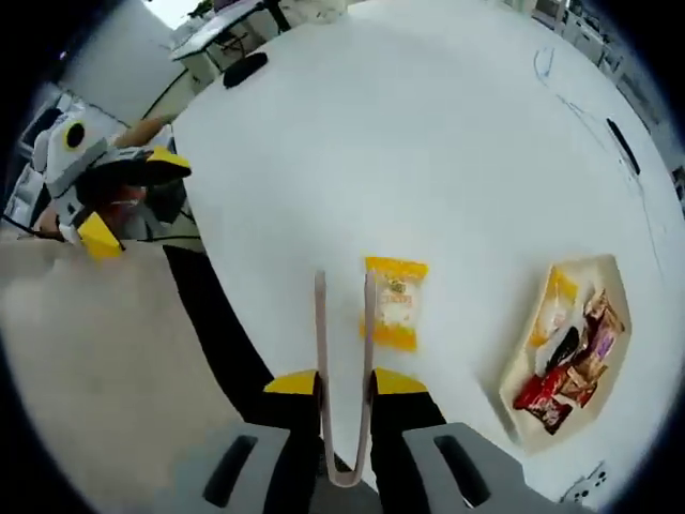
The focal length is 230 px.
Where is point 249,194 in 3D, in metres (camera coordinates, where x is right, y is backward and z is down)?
(-0.111, -0.236, -0.082)

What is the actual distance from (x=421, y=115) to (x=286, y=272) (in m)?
0.224

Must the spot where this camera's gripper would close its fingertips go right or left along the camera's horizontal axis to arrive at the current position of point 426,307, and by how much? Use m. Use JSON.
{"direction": "right", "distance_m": 0.057}

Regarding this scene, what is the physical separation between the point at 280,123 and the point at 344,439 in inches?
14.71

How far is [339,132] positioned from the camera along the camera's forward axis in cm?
22.0

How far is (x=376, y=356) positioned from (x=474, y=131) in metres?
0.253

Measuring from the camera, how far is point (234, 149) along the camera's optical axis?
255 millimetres

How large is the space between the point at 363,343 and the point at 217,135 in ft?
1.175

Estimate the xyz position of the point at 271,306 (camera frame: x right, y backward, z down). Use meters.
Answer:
(-0.074, -0.213, 0.041)

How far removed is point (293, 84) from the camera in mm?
251

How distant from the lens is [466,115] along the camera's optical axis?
190 mm

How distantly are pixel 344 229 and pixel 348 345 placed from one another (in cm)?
10.4

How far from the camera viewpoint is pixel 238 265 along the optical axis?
22.8cm

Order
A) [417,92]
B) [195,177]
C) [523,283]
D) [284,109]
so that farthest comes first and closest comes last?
[195,177] → [284,109] → [417,92] → [523,283]

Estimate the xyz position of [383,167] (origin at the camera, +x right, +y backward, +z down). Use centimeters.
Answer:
(3.7, -20.4, -9.5)

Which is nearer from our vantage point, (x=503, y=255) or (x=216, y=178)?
(x=503, y=255)

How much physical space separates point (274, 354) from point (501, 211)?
0.262 m

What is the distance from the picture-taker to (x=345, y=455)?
0.177 meters

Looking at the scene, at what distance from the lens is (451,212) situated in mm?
185

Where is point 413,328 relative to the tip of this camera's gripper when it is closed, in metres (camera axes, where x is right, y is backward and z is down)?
(0.046, -0.052, -0.003)

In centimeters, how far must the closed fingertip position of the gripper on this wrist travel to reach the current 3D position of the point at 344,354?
7.0

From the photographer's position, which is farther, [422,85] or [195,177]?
[195,177]

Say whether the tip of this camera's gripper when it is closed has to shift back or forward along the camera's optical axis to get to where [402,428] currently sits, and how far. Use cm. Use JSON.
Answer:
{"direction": "back", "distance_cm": 6.8}

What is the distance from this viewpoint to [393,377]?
93 millimetres

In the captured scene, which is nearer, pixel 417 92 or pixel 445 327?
pixel 445 327

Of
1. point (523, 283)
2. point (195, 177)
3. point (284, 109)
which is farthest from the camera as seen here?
point (195, 177)

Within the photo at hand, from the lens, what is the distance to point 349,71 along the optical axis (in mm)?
232
